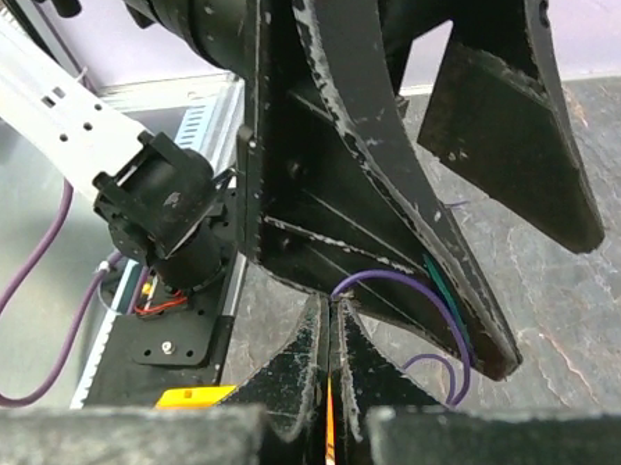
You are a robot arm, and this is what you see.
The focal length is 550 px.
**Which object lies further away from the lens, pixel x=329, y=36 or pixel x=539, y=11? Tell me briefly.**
Pixel x=539, y=11 is more distant.

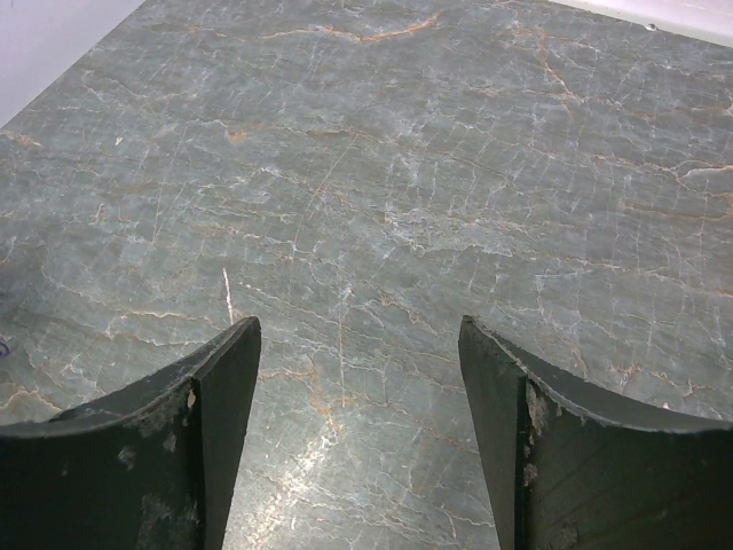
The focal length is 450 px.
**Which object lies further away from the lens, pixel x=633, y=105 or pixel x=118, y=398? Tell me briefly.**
Pixel x=633, y=105 is more distant.

